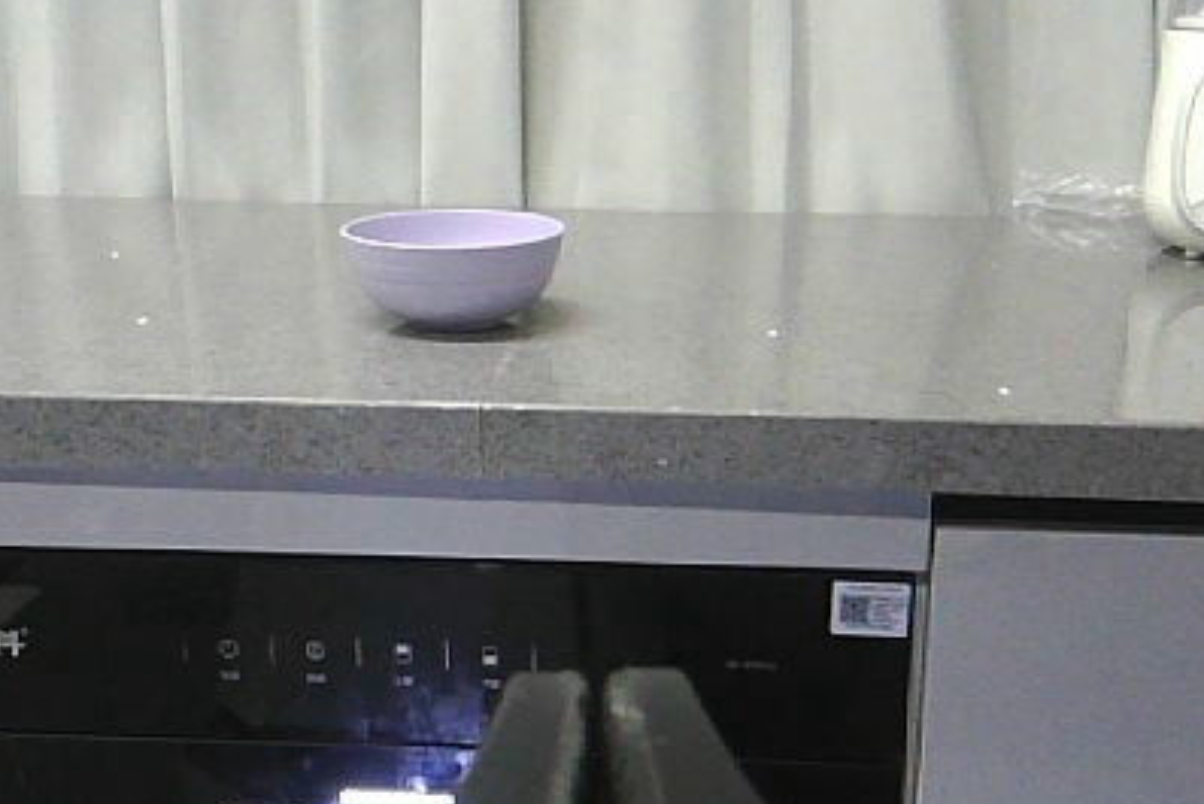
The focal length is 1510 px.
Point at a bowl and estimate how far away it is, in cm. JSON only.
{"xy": [438, 265], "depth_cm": 84.7}
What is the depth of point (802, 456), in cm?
74.2
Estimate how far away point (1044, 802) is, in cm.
80.3
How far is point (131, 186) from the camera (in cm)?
139.7
